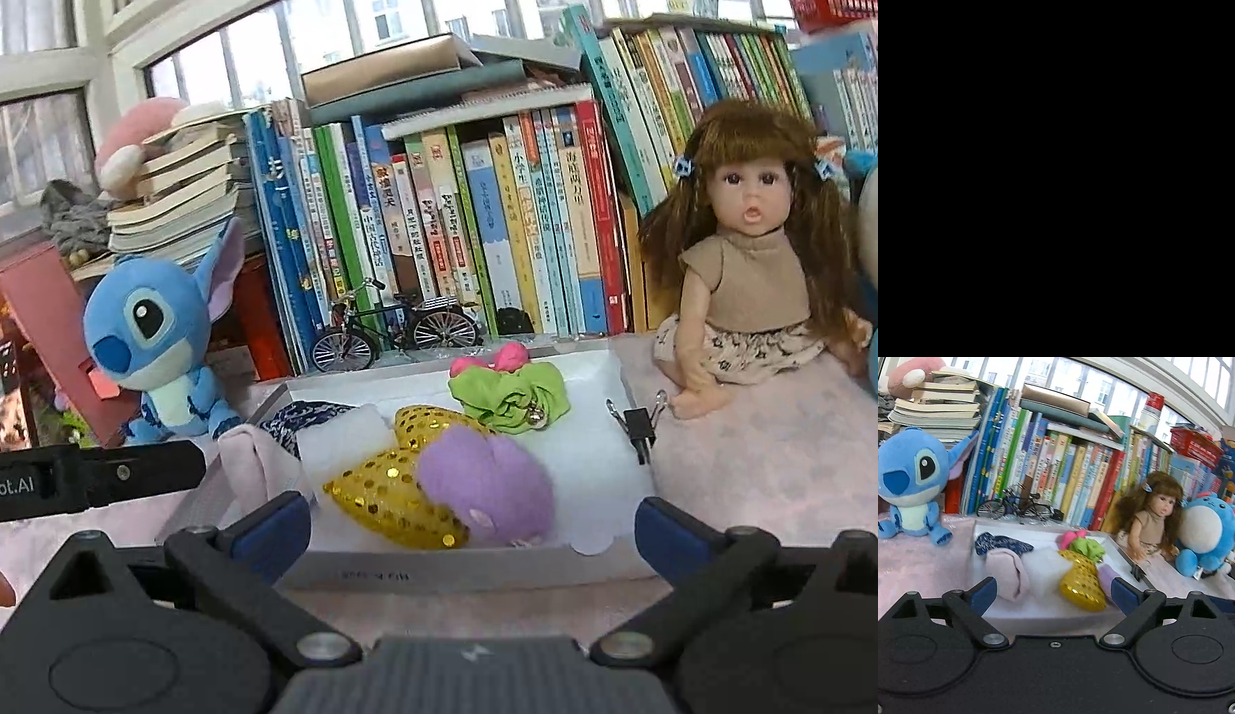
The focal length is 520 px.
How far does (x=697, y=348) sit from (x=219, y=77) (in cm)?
88.3

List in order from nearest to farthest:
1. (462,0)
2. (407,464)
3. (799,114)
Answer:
(407,464)
(799,114)
(462,0)

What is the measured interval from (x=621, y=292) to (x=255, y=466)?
0.358 meters

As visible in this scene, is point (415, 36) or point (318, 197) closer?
point (318, 197)

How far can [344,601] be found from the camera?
0.847 feet

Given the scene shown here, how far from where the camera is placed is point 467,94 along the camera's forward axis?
45.4cm

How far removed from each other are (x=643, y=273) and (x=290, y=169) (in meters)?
0.359

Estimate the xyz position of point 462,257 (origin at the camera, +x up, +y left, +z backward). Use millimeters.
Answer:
(102, -23, -523)

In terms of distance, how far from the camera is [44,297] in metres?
0.467

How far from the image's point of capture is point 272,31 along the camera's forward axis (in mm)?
720

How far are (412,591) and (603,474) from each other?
0.135m

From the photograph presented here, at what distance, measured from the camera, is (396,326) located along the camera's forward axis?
54.1 cm

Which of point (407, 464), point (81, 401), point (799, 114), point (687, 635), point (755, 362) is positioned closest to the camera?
point (687, 635)

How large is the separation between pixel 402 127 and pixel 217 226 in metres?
0.213

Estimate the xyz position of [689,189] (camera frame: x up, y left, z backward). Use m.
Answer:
(0.135, -0.195, -0.361)

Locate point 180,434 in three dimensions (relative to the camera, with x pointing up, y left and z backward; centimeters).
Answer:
(-7.8, 27.0, -49.0)

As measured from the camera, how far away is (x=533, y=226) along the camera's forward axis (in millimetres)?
503

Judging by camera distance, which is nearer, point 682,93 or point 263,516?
point 263,516

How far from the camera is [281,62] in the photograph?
74.3cm

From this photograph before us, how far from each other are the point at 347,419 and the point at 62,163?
73.7 cm

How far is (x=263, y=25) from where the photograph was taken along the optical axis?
28.28 inches

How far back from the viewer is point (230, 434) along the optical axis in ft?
1.109

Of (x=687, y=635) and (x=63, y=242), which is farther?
(x=63, y=242)
